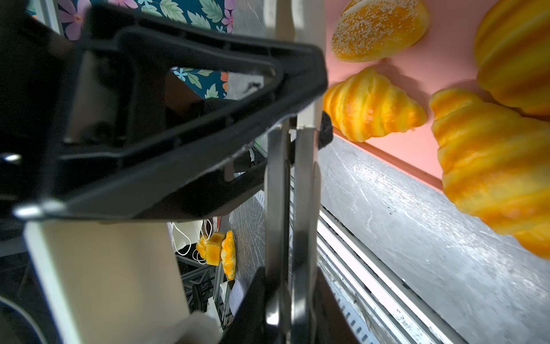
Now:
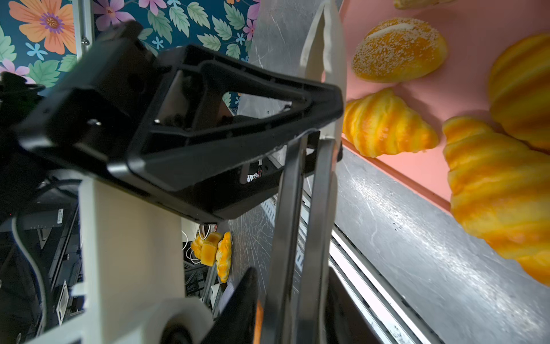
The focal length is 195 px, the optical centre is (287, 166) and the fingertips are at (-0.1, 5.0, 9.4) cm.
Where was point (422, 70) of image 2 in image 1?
[404, 43]
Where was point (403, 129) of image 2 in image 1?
[388, 109]
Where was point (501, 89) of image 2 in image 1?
[486, 54]
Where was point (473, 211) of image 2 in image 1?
[465, 189]
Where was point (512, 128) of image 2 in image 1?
[501, 95]
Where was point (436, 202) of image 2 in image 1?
[429, 182]
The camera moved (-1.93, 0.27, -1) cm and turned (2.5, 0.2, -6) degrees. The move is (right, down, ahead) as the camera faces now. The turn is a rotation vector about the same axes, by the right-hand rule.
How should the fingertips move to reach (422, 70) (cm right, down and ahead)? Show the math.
Match in image 1: (404, 43)
Lens distortion: small, but non-square pixels can throw off triangulation
Depth by eye ≈ 21.7 cm
Right of the camera ≈ 15.1 cm
Down from the camera ≈ -10.0 cm
Offset = (right, down, depth) - fingertips = (15.1, -10.0, 21.7) - (-0.1, 5.0, 9.4) = (15.2, -15.0, 12.3) cm
Between the fingers? no
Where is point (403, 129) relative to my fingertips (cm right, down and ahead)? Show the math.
Match in image 1: (388, 109)
Lens distortion: small
Corrected for the turn = (388, 109) rotated by (-2.5, -0.2, 6) degrees = (391, 129)
Parallax in x = 391 - 403 = -12 px
Pixels from centre = 391 - 287 = 104 px
Depth = (focal length · move right - pixels from centre · move ahead) / parallax = (195 · (-1.93) - 104 · (-1)) / (-12) = (-376.35 - (-104)) / (-12) = -272.35 / (-12) = 22.7 cm
Right of the camera ≈ 13.5 cm
Down from the camera ≈ -4.0 cm
Offset = (right, down, depth) - fingertips = (13.5, -4.0, 22.7) - (-0.1, 5.0, 9.4) = (13.6, -9.0, 13.3) cm
Between the fingers? no
